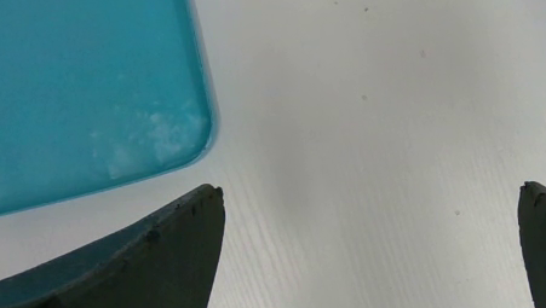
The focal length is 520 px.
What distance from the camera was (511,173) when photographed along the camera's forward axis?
11.44 inches

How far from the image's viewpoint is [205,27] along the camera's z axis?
1.023ft

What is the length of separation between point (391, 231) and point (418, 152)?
0.048 meters

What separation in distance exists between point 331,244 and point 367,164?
50mm

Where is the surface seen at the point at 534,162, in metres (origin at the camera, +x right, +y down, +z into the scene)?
(0.155, 0.006, 0.289)

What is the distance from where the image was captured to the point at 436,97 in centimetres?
29.5

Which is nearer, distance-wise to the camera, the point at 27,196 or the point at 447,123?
the point at 447,123

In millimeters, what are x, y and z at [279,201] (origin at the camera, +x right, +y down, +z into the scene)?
(5, 27, 307)

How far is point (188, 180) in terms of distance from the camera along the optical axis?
313mm

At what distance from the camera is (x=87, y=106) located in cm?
31.7

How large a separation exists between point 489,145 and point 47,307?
26.7cm

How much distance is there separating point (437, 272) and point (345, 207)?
66 mm

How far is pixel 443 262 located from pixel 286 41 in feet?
0.520

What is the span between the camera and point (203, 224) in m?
0.136

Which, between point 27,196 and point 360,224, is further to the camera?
point 27,196

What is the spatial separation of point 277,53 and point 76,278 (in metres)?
0.232

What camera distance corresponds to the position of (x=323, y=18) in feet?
0.995

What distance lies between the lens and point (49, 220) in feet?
1.054

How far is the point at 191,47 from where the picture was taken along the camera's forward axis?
1.021 ft

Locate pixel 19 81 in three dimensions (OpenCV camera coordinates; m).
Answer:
(-0.138, -0.041, 0.321)
